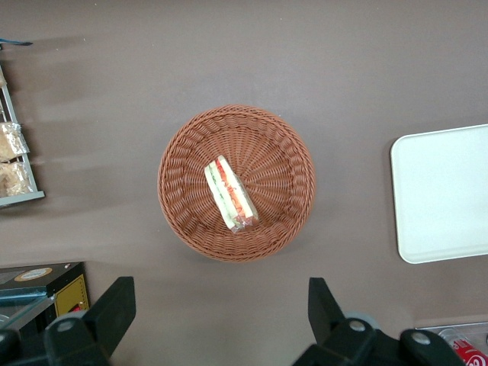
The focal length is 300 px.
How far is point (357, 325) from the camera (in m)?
0.103
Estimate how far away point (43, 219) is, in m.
0.619
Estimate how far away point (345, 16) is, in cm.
56.1
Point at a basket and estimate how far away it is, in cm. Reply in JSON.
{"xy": [267, 154], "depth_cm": 57.9}
